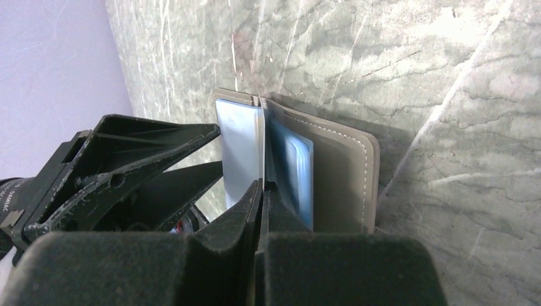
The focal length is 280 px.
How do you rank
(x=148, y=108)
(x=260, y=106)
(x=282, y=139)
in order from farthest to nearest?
(x=148, y=108)
(x=260, y=106)
(x=282, y=139)

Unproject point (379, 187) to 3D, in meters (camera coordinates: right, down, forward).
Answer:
(0.044, 0.015, 0.117)

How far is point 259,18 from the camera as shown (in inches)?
5.98

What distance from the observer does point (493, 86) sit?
76 millimetres

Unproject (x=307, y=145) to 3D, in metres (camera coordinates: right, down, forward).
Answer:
(0.014, -0.003, 0.127)

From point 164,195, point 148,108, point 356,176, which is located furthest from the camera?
point 148,108

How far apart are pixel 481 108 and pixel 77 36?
27.08 inches

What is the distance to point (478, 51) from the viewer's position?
7.6 centimetres

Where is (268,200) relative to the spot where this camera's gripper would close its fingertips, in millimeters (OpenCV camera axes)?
(3, 1, -39)

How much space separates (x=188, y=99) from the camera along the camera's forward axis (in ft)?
0.933

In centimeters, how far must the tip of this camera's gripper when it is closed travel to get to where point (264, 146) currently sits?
2.5

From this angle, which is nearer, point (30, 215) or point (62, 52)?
point (30, 215)

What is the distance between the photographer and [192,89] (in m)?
0.268

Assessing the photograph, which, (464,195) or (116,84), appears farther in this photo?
(116,84)

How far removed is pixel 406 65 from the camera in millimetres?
94

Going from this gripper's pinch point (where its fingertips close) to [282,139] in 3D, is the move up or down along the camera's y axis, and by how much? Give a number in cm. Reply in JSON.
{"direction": "up", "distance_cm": 2.5}

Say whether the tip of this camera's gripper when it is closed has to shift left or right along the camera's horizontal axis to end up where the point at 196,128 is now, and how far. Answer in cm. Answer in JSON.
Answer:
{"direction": "left", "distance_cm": 5.4}

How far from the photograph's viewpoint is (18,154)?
55.9cm

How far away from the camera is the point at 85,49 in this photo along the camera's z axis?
56.1 centimetres

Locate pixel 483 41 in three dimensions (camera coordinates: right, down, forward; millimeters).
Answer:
(57, -30, 74)

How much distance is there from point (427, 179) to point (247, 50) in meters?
0.125

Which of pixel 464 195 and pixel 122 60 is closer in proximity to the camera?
pixel 464 195

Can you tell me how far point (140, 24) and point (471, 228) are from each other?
407 millimetres

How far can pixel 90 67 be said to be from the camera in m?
0.577

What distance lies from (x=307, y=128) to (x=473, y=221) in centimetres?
7.5

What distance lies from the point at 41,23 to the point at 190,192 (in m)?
0.546
